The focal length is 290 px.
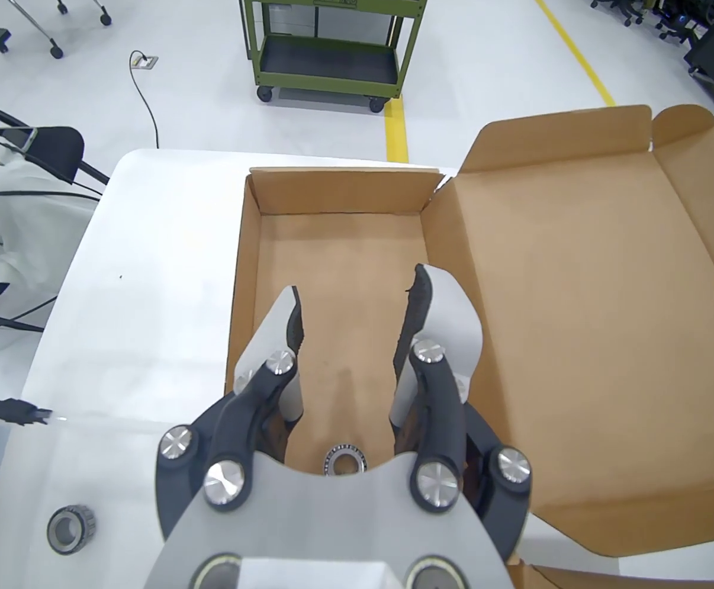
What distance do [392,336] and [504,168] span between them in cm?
20.8

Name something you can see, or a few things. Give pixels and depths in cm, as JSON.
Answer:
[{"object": "box floor", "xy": [340, 248], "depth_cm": 32.6}, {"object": "small metal bearing", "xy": [343, 459], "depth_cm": 24.9}]

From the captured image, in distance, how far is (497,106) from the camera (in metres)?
1.36

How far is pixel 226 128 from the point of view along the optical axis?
1.13 m

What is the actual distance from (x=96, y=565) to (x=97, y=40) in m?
2.25

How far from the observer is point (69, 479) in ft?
0.74

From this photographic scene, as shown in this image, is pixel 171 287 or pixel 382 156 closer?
pixel 171 287

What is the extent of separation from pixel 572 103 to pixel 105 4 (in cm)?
280.6

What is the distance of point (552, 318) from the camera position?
0.23m

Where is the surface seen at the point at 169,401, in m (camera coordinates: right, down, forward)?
(-0.179, 0.102, 0.259)

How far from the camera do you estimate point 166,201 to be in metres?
0.34

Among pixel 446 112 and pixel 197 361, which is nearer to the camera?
pixel 197 361

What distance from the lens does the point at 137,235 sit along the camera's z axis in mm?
317

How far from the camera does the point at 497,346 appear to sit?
9.14 inches

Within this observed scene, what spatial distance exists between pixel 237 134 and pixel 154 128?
0.35 metres

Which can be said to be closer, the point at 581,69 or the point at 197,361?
the point at 197,361

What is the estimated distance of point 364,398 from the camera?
27.0cm

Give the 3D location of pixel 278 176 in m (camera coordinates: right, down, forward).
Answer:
(-0.082, -0.123, 0.286)
